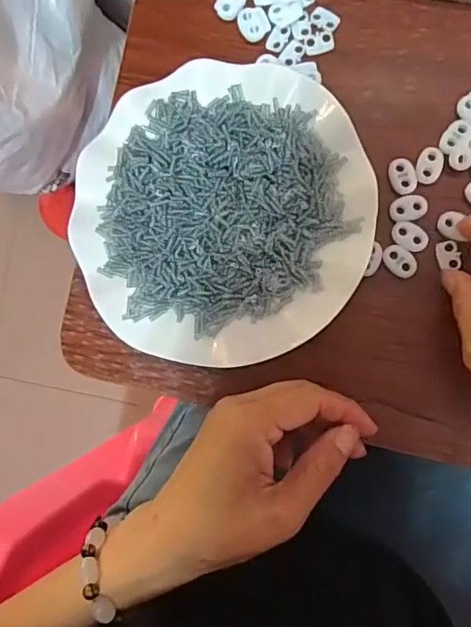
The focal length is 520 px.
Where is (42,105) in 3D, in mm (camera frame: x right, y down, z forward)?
(-238, -256, 643)

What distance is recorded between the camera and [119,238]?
333 mm

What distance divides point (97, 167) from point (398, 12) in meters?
0.221

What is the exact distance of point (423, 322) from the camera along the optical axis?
1.063 feet

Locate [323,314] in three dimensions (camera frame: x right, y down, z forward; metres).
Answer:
(0.053, 0.000, 0.312)

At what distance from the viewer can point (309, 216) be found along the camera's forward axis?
320 millimetres

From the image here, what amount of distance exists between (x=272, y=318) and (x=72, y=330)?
140 millimetres

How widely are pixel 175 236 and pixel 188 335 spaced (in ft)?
0.209

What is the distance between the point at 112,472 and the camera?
57.6 centimetres

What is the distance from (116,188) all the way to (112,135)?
0.035 metres

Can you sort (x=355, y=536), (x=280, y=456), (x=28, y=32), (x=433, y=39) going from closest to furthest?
(x=280, y=456)
(x=433, y=39)
(x=355, y=536)
(x=28, y=32)

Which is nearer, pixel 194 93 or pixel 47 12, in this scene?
pixel 194 93

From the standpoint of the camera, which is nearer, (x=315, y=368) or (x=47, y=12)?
(x=315, y=368)

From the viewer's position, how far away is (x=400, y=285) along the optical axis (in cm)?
32.5

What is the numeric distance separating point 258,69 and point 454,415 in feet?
0.813

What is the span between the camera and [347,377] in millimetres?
334

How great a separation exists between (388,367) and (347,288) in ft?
0.201

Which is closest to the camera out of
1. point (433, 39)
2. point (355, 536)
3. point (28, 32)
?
point (433, 39)

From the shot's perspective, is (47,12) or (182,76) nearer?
(182,76)

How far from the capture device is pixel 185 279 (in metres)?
0.329

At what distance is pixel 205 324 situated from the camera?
0.327 metres

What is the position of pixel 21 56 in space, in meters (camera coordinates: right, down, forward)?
(-0.257, -0.309, 0.626)

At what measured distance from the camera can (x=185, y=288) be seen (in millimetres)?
330
